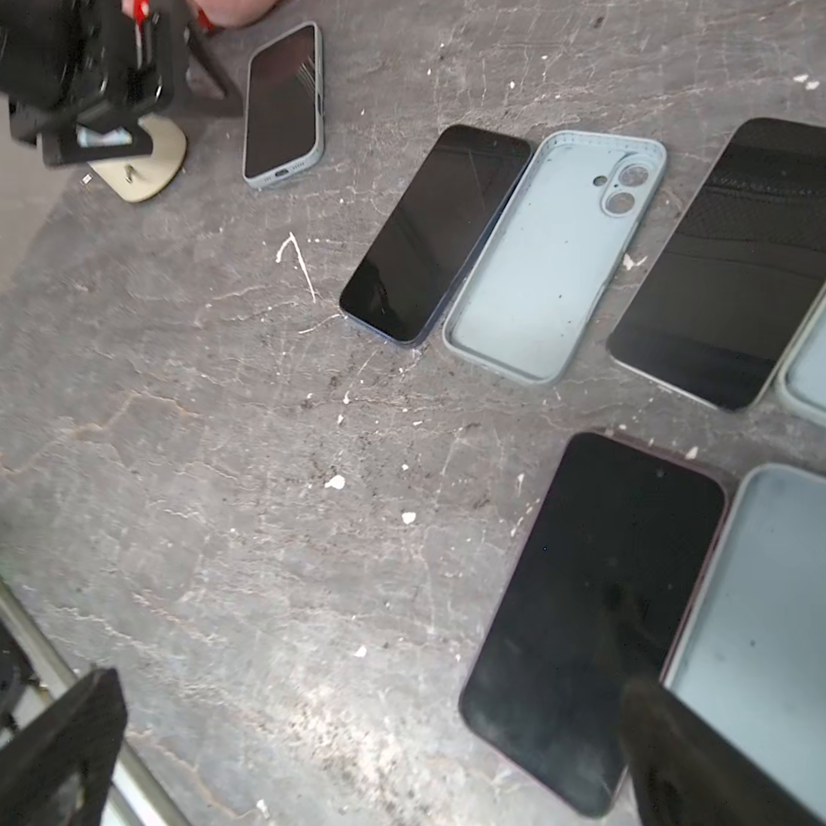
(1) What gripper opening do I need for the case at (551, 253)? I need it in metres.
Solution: The span of the case at (551, 253) from edge to edge is 0.077 m.
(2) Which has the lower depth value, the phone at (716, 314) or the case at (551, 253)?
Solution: The phone at (716, 314) and the case at (551, 253) differ in depth, and the closer of them is the phone.
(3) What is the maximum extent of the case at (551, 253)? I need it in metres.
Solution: A ruler laid along the case at (551, 253) would read about 0.155 m.
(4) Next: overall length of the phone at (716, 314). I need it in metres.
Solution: The actual length of the phone at (716, 314) is close to 0.147 m.
